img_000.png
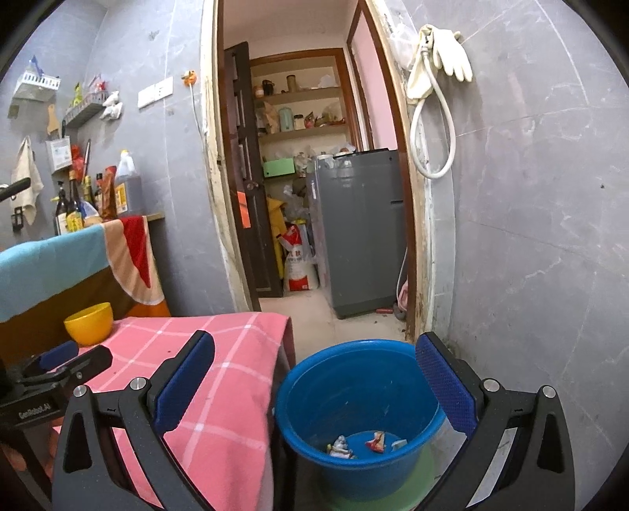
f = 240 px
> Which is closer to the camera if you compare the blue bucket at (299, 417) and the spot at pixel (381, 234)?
blue bucket at (299, 417)
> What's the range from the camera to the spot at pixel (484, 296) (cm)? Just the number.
64.8
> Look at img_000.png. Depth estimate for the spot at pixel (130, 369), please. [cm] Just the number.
29.1
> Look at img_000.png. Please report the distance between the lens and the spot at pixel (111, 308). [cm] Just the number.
48.8
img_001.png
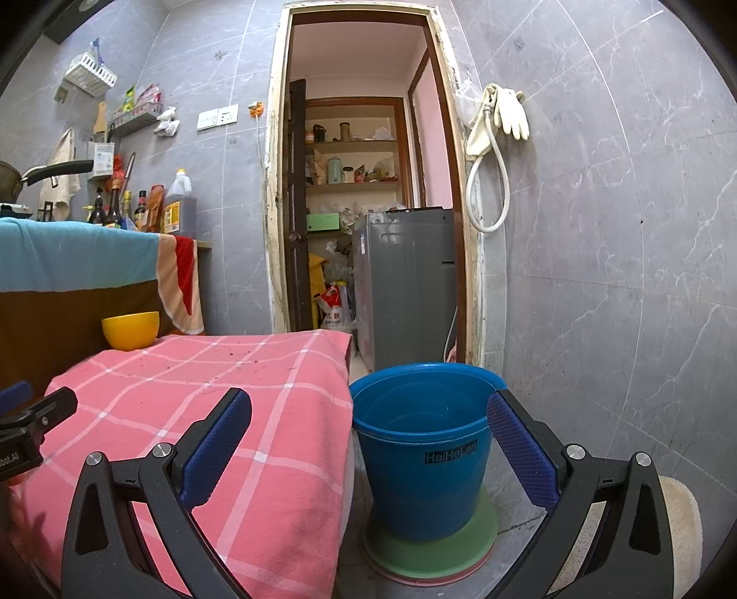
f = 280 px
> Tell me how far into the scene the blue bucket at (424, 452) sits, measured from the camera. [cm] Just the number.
32.1
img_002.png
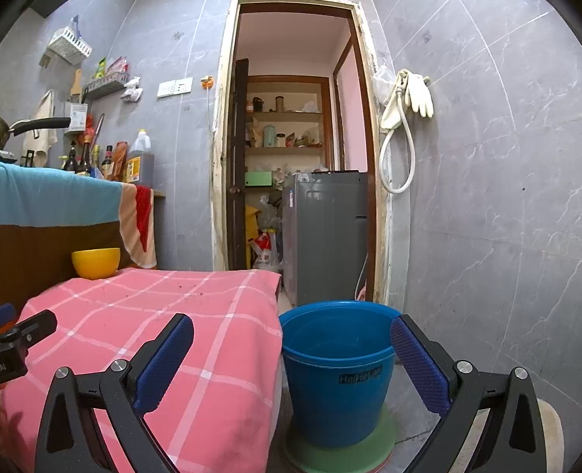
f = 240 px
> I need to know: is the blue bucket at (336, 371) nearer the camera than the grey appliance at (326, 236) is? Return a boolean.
True
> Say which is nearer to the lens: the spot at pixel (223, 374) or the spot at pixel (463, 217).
spot at pixel (223, 374)
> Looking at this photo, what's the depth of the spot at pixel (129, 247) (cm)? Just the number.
63.7
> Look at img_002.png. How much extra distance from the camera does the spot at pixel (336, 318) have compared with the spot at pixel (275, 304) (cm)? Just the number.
17.9
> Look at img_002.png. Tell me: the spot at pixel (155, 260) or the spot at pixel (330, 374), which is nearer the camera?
spot at pixel (330, 374)
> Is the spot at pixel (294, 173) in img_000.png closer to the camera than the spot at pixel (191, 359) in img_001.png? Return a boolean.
False
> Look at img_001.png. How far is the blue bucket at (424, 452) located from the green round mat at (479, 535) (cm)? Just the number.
30.2
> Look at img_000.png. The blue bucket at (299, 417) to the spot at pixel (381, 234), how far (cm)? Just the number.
100.8
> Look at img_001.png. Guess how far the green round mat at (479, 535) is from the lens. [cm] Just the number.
38.2
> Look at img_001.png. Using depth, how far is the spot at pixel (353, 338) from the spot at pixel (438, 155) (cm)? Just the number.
135.3
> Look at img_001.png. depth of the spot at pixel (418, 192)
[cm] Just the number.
203.4
